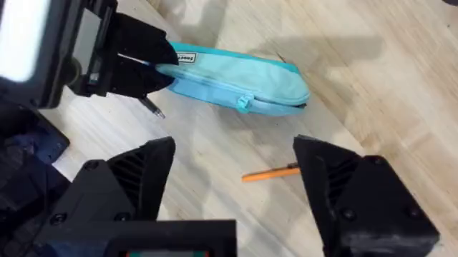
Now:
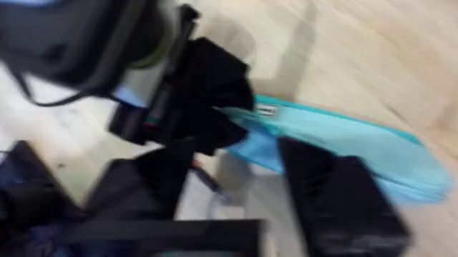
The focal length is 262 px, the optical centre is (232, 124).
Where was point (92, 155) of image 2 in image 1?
hidden
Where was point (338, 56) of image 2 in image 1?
[246, 10]
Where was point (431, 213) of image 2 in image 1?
[296, 128]
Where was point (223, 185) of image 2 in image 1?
[160, 108]
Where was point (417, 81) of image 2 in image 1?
[300, 35]
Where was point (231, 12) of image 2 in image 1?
out of view
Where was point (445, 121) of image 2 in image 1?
[314, 67]
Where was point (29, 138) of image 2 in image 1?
out of view
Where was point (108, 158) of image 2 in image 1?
hidden
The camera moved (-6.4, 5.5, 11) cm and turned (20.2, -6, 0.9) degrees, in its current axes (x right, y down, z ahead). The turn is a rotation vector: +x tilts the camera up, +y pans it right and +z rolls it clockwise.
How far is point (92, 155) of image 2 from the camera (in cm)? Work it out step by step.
Same point in image 1: hidden, so can't triangulate
Estimated depth ≈ 38.2 cm
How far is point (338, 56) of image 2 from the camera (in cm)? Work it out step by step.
Same point in image 1: (246, 10)
Lens distortion: small
With the camera's turn undone = (246, 10) rotated by (-20.2, 6, -0.9) degrees = (271, 108)
Parallax in x = 271 - 338 = -67 px
Pixels from centre = 271 - 232 = 39 px
Depth = (focal length · move right - pixels from centre · move ahead) / parallax = (262 · (-6.4) - 39 · 11) / (-67) = (-1676.8 - 429) / (-67) = -2105.8 / (-67) = 31.4 cm
